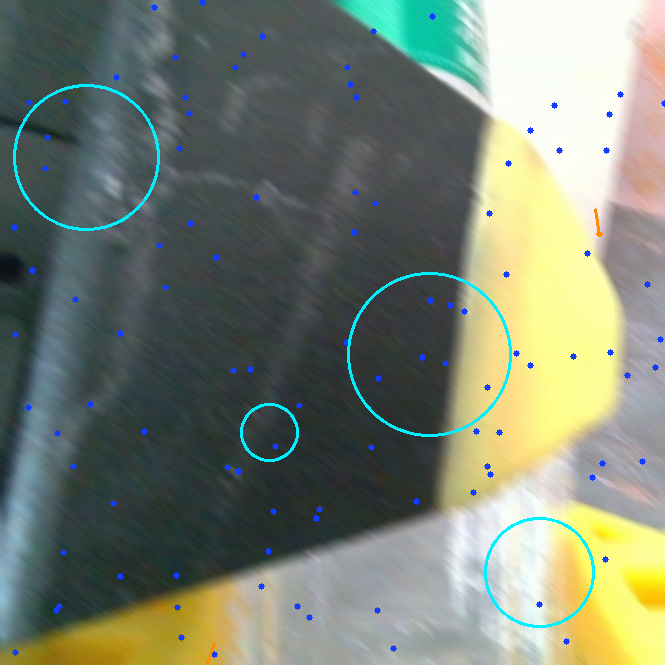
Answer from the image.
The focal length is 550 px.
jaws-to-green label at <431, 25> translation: 0.5 centimetres to the right, 7.8 centimetres up, 3.9 centimetres forward
